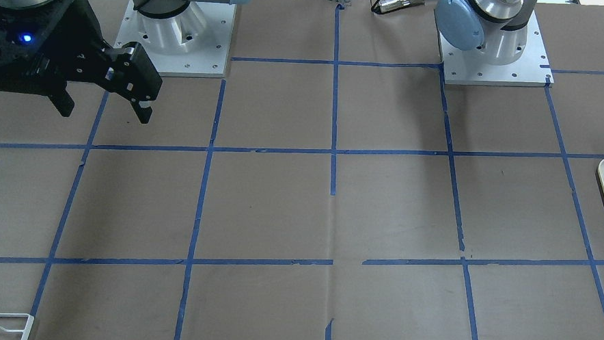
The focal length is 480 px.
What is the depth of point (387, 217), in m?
0.91
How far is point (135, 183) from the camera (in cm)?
91.1
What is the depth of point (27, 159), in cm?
93.0
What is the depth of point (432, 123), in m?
1.02
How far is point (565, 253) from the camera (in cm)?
88.0
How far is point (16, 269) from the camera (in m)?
0.82
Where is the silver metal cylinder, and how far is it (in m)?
(390, 4), 1.169 m
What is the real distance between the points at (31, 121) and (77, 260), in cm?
35.5
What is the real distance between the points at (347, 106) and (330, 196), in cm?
22.6
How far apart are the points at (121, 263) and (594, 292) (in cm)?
83.5
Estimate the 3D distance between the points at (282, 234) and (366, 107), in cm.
34.4
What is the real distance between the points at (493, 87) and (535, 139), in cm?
16.1
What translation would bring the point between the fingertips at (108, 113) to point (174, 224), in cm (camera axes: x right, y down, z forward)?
-5.0, 15.2, 31.2
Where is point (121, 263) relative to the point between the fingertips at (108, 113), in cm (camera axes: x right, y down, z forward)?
-12.7, 21.8, 27.4
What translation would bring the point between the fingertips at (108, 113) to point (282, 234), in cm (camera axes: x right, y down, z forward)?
14.8, 17.0, 31.1
